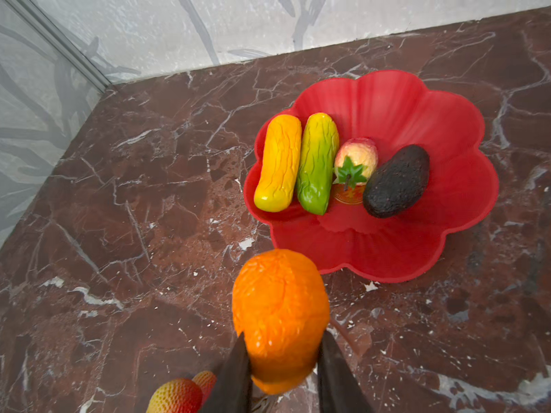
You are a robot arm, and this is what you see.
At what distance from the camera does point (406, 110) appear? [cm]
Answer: 28.1 cm
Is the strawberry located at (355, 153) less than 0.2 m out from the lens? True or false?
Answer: false
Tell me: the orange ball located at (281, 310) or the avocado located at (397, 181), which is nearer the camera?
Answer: the orange ball
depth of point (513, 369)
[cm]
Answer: 18.0 cm
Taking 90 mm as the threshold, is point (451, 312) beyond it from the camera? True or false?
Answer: true
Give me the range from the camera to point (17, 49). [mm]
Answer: 554 mm
